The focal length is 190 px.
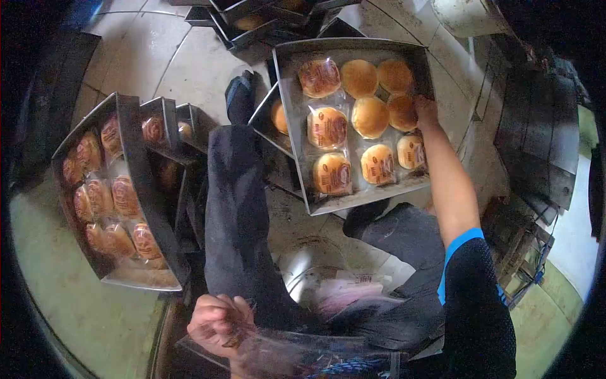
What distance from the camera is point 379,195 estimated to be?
1.687 ft

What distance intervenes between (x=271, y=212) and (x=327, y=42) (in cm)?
56.2

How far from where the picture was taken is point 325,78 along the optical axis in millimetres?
386

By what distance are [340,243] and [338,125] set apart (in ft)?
1.64

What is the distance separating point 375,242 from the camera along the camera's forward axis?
0.56m

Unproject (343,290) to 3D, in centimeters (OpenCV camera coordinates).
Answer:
(7.0, 19.5, 35.4)

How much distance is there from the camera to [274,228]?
2.251 ft

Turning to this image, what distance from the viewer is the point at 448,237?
0.26m

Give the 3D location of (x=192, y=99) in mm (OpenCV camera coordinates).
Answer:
(-376, -303, 496)

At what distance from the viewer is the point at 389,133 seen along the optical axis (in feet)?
1.62

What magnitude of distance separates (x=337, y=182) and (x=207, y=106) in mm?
470

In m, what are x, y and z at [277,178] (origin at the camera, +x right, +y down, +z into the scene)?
(-0.101, -0.048, 0.638)

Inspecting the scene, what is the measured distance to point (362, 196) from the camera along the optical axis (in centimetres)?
52.0

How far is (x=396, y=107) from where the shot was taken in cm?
45.3

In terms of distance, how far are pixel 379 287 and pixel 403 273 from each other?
70.0 centimetres

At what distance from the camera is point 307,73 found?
378 millimetres
